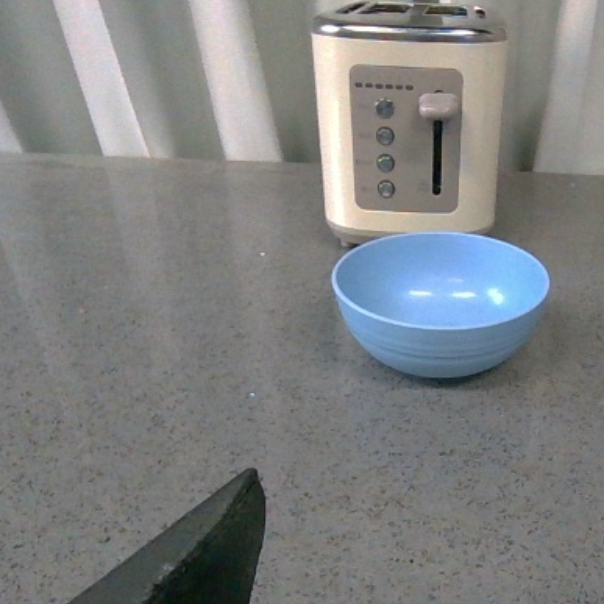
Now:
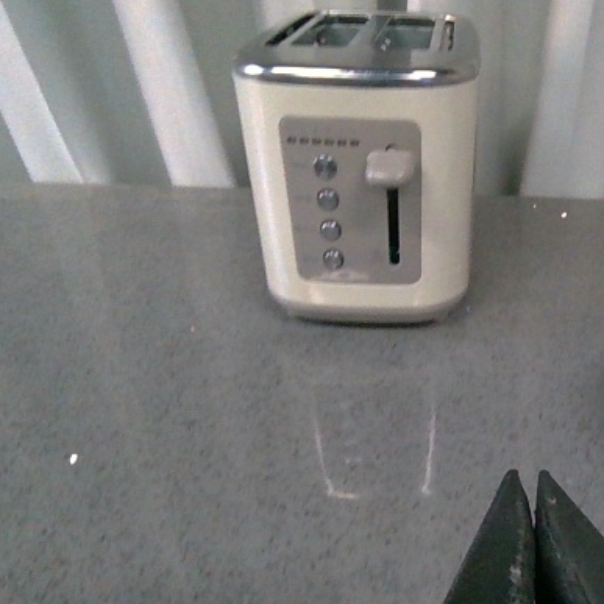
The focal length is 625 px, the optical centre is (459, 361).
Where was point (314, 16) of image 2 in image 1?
[365, 4]
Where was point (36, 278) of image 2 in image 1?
[122, 221]
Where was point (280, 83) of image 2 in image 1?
[351, 38]
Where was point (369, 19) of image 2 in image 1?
[411, 7]
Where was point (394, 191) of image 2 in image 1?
[439, 128]
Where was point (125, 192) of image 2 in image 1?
[188, 163]
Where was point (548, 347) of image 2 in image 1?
[562, 271]
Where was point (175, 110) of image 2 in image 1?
[236, 90]
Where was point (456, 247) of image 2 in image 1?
[487, 183]
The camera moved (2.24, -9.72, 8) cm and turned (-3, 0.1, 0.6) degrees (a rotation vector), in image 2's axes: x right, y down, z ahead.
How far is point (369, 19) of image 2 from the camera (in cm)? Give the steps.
Match in image 1: (411, 7)
Lens distortion: small
Without the rotation = (411, 7) rotated by (3, -0.1, -0.6) degrees = (404, -37)
Parallax in y = -37 - 19 = -56 px
Pixels from centre = -37 - 361 = -398 px
Depth = (focal length * move down - pixels from centre * move ahead) / parallax = (625 * (-9.72) - (-398) * 8) / (-56) = (-6075 - (-3184)) / (-56) = -2891 / (-56) = 51.6 cm
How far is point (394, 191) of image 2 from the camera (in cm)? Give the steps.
Match in image 1: (439, 128)
Lens distortion: small
Without the rotation = (439, 128) rotated by (3, -0.1, -0.6) degrees = (435, 90)
Parallax in y = 90 - 191 = -101 px
Pixels from centre = 90 - 361 = -271 px
Depth = (focal length * move down - pixels from centre * move ahead) / parallax = (625 * (-9.72) - (-271) * 8) / (-101) = (-6075 - (-2168)) / (-101) = -3907 / (-101) = 38.7 cm
